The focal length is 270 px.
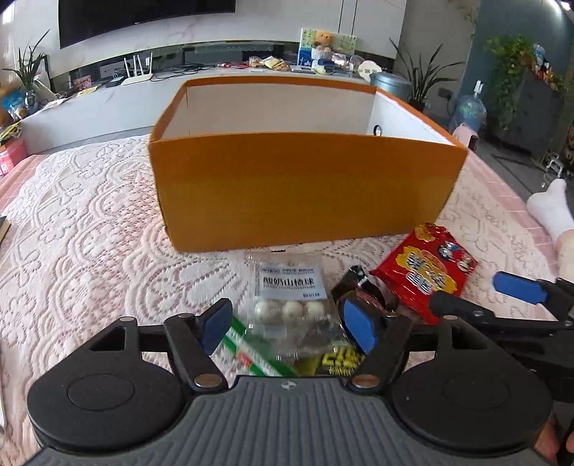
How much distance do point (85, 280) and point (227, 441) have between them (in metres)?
0.237

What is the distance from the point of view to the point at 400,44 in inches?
57.52

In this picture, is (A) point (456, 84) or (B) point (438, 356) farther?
(A) point (456, 84)

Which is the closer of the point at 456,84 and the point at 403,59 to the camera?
the point at 403,59

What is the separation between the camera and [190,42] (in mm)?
1241

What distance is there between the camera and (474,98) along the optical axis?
5.421 feet

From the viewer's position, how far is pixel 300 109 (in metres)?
0.354

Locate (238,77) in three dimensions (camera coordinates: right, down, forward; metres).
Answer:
(-0.068, -0.217, 0.304)

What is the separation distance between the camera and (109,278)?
0.204 m

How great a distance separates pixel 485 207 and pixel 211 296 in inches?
17.25

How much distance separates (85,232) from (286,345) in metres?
0.252

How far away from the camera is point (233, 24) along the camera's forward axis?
1.223m

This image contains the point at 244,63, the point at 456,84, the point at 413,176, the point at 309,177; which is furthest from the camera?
the point at 456,84

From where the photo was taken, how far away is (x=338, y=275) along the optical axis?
237mm

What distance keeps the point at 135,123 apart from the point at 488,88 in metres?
2.940

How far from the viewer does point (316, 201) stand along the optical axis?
8.75 inches

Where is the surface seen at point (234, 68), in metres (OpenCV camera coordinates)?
(-0.337, -1.047, 1.357)

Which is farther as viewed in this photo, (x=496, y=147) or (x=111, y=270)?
(x=496, y=147)

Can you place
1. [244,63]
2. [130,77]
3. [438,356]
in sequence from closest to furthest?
[438,356], [130,77], [244,63]

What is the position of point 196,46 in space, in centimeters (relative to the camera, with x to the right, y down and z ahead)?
(-59.6, -123.9, 129.6)

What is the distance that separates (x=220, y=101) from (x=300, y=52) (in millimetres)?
1534

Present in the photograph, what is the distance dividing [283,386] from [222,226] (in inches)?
6.98

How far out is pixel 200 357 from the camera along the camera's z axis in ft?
0.231
